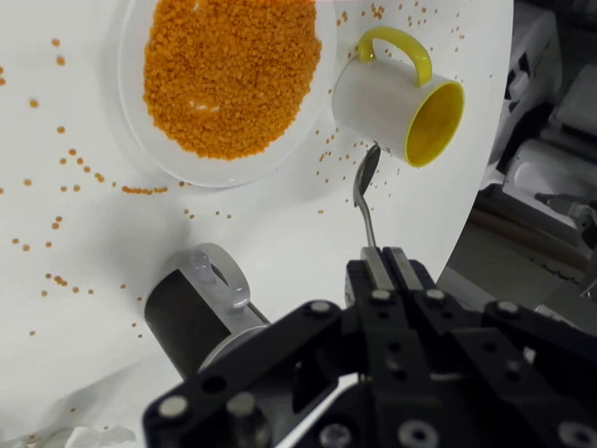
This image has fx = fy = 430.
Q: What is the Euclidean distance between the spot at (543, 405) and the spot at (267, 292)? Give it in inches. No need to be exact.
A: 17 inches
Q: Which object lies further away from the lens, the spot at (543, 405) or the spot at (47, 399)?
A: The spot at (47, 399)
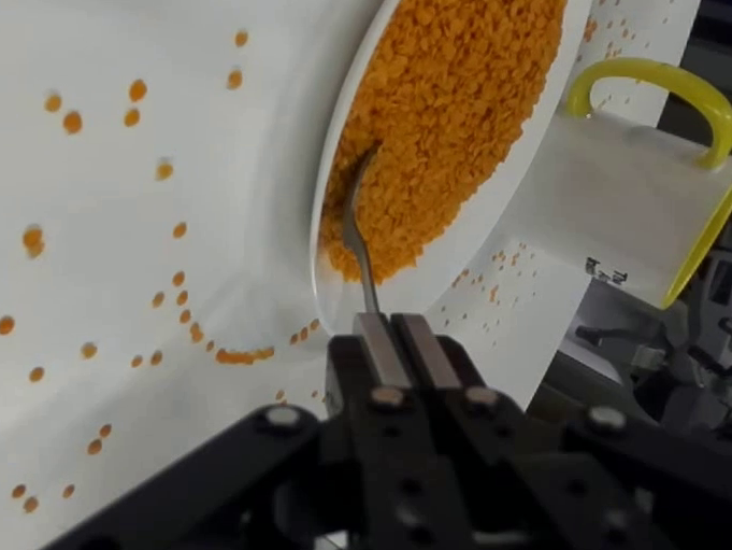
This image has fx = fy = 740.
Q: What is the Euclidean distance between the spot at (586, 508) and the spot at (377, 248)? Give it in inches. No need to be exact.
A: 8 inches
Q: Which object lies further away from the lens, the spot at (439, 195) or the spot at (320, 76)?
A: The spot at (439, 195)
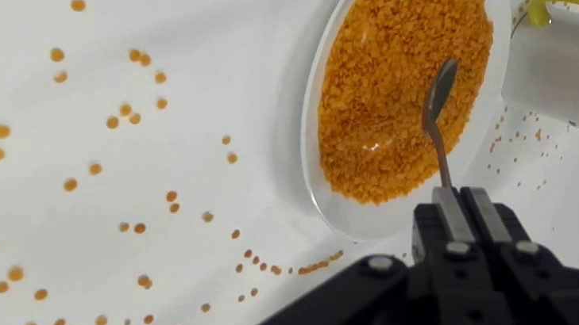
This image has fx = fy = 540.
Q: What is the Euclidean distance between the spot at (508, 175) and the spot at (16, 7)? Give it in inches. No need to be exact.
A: 16 inches
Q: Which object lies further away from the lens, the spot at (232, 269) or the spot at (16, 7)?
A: The spot at (232, 269)
